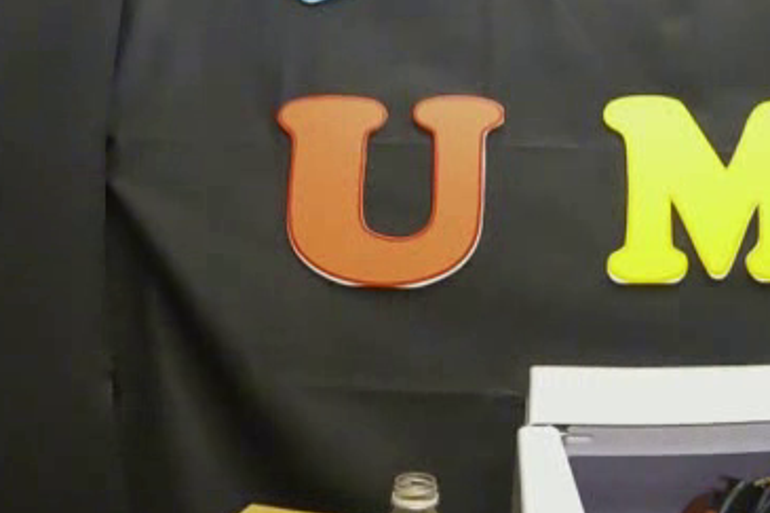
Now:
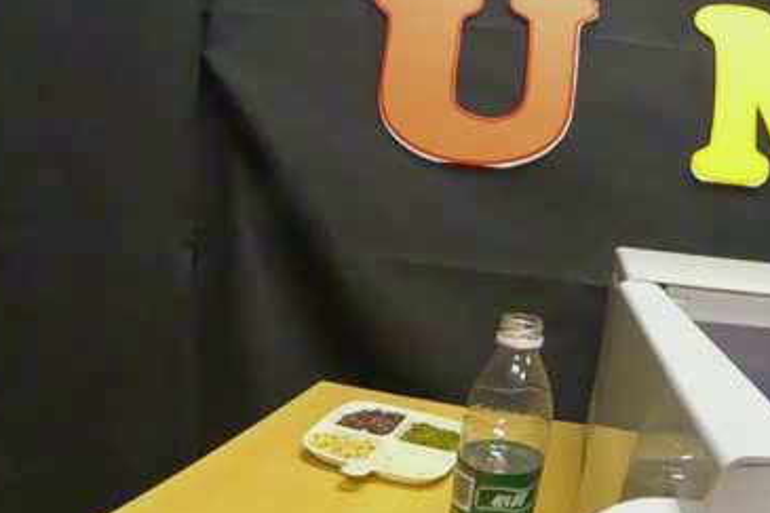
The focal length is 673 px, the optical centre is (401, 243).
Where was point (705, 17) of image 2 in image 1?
[614, 112]
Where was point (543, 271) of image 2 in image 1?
[463, 387]
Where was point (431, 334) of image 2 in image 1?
[354, 455]
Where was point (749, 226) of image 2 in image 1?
[671, 321]
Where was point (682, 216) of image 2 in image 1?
[602, 318]
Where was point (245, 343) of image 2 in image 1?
[174, 471]
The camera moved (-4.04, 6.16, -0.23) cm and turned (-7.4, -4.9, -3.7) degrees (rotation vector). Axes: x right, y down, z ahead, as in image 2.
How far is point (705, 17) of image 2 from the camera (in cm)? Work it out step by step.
Match in image 1: (614, 112)
Lens distortion: too large to triangulate
Depth by eye ≈ 81.5 cm
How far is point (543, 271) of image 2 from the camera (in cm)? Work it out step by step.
Match in image 1: (463, 387)
Lens distortion: too large to triangulate
Depth by eye ≈ 87.3 cm
